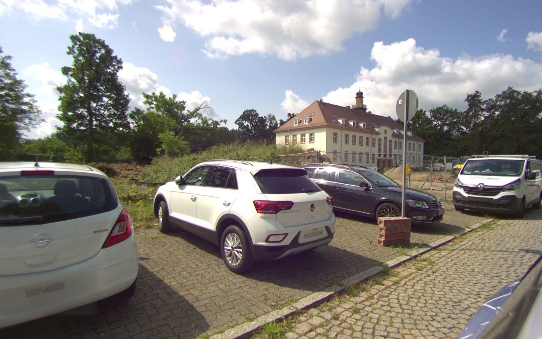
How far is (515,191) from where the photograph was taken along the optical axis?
28.1 feet

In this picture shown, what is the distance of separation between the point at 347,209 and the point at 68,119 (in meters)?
52.3

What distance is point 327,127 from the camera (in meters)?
58.9

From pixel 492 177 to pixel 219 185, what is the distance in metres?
9.32

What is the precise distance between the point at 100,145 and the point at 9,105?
13.7 metres

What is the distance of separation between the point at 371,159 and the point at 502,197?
210 ft

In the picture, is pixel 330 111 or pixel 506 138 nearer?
pixel 330 111

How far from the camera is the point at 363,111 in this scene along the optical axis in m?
79.5

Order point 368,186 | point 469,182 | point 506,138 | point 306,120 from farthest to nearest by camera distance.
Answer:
point 506,138 > point 306,120 > point 469,182 > point 368,186

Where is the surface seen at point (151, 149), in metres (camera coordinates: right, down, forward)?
(-20.99, -2.93, 50.84)

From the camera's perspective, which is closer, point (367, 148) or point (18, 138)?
point (18, 138)

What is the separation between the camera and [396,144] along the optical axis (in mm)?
78760

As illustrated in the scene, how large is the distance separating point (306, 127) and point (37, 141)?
164ft

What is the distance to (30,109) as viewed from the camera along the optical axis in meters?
36.6

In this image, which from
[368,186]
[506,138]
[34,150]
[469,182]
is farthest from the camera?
[506,138]

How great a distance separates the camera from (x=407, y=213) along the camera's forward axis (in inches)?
262

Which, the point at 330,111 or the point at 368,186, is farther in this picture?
the point at 330,111

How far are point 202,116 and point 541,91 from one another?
302 feet

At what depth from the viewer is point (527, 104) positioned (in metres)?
74.5

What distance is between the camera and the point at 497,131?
79674 millimetres

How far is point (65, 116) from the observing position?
45.4 metres

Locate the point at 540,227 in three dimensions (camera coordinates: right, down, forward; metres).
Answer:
(6.97, 1.50, 7.16)

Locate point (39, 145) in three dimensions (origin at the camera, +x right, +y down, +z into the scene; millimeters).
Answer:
(-38508, -3431, 47473)
